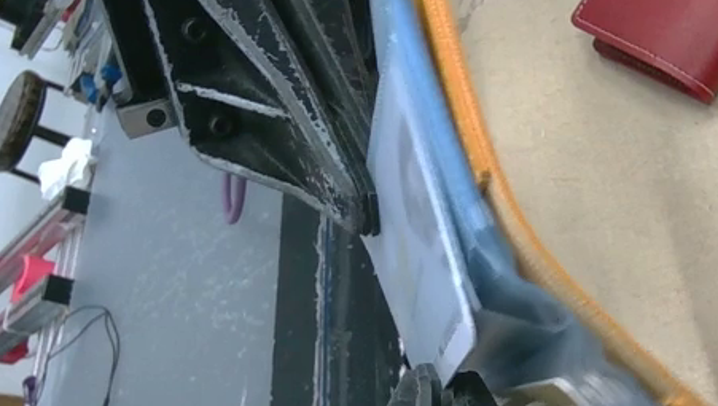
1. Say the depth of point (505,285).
11.6 cm
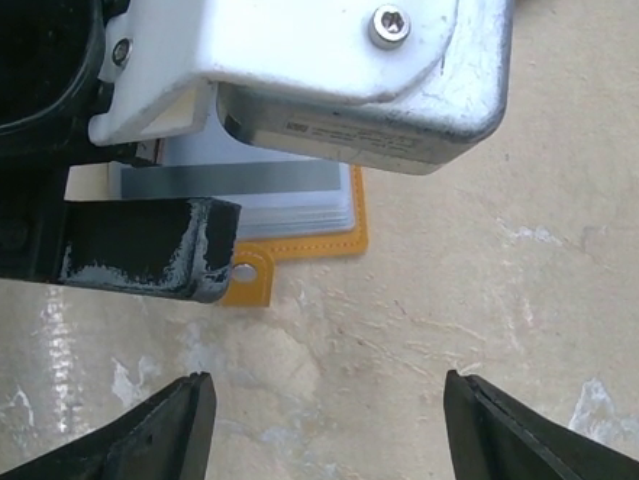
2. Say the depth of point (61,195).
15.4 cm
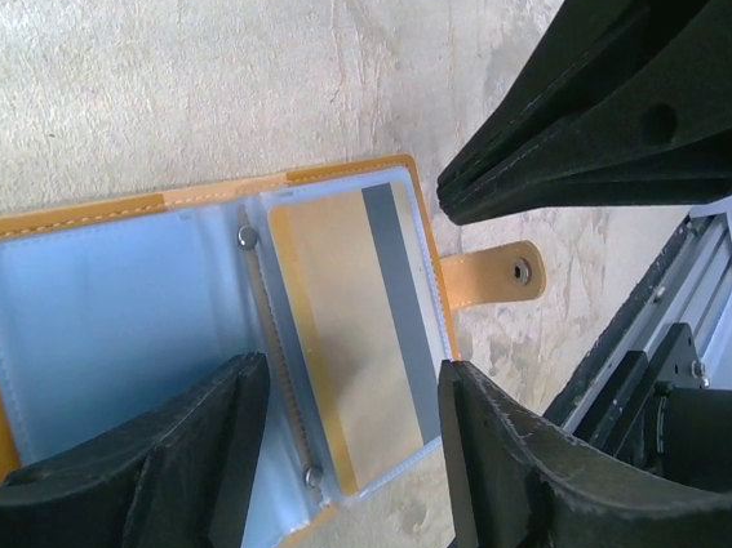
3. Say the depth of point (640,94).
10.8 cm
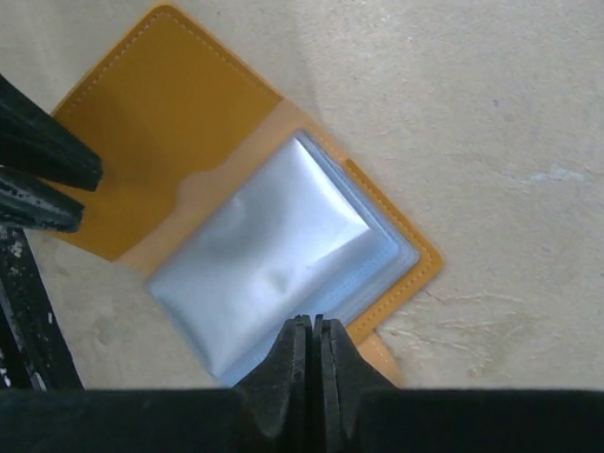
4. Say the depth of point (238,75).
18.7 cm
